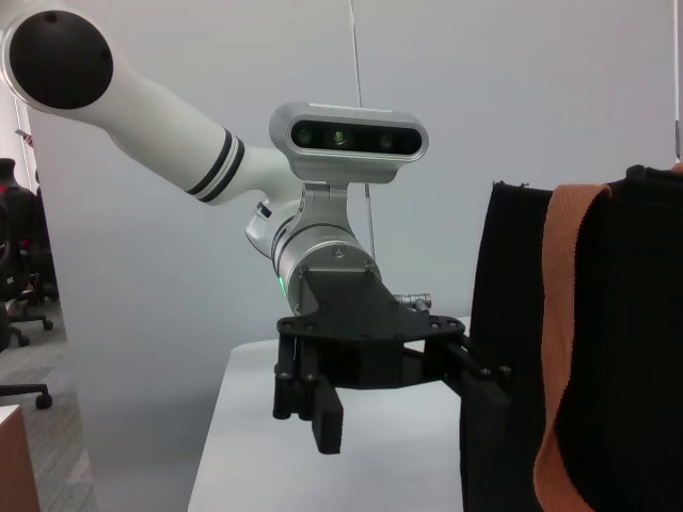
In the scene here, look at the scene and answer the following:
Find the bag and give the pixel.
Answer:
(631,352)

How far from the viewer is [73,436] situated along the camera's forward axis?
7.587ft

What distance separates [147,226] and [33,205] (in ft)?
8.80

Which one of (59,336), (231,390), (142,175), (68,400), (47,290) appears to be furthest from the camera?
(47,290)

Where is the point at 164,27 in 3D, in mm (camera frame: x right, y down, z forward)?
(-215, -270, 764)

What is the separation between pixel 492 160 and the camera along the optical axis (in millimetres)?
822

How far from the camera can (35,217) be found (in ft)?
10.64

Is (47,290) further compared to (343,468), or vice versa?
(47,290)

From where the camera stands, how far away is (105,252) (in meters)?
0.79

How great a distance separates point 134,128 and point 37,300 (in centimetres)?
405.4

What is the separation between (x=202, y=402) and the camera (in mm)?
838

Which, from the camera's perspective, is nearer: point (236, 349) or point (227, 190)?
point (227, 190)

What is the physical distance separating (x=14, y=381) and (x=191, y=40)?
266.8 cm

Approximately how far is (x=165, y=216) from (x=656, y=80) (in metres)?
0.64

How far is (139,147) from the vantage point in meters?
0.47

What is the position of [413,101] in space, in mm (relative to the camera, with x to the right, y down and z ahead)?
(80, -193, 803)

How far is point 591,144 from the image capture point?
2.718 feet

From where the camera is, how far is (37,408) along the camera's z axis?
2594mm
